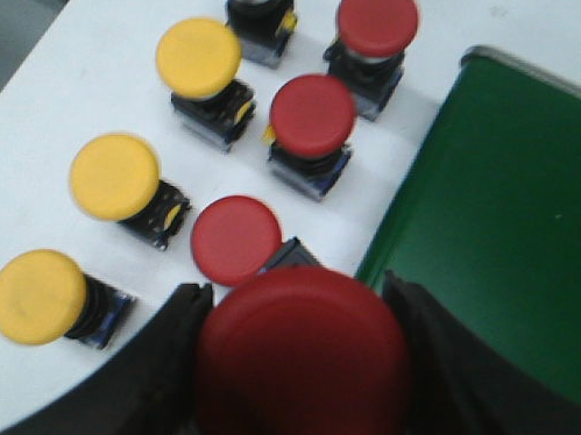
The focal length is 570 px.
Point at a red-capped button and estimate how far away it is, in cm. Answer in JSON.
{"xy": [378, 13], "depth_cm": 25.9}
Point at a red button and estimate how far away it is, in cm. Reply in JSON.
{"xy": [236, 234], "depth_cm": 23.3}
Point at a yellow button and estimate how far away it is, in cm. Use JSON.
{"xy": [40, 291], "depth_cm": 23.1}
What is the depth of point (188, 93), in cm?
25.3
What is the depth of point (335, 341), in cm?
10.0
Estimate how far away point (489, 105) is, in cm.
25.3
